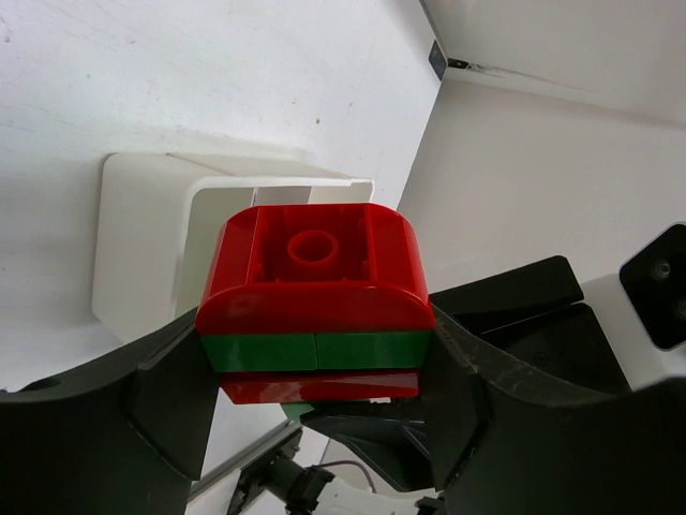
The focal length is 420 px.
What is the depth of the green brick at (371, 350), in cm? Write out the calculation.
True size: about 3.0 cm
Edge pixels: (317, 352), (426, 349)
Apparent size = sqrt((426 - 317)^2 + (352 - 349)^2) = 109 px
Distance from the camera = focal length * true size / apparent size = 420 * 3.0 / 109 = 11.6 cm
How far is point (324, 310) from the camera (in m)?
0.104
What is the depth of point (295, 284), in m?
0.101
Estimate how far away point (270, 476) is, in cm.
71.3
